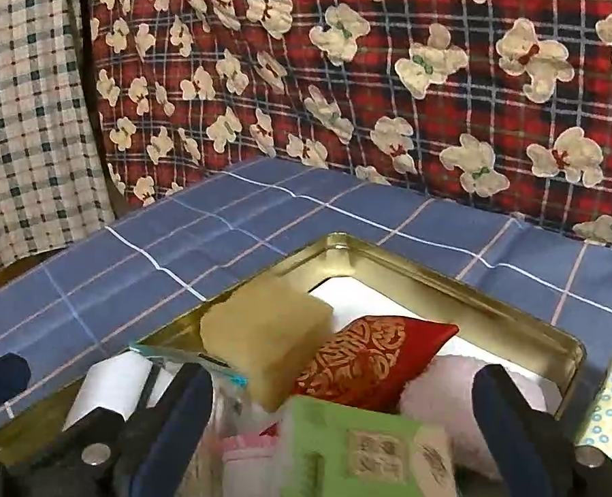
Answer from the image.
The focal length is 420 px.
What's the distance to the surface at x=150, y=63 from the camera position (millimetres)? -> 699 mm
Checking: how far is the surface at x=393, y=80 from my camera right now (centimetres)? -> 40.0 cm
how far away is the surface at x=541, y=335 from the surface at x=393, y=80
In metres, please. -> 0.297 m
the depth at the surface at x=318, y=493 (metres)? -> 0.121 m
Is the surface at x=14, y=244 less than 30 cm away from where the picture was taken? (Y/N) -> N
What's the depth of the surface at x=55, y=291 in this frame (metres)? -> 0.357 m
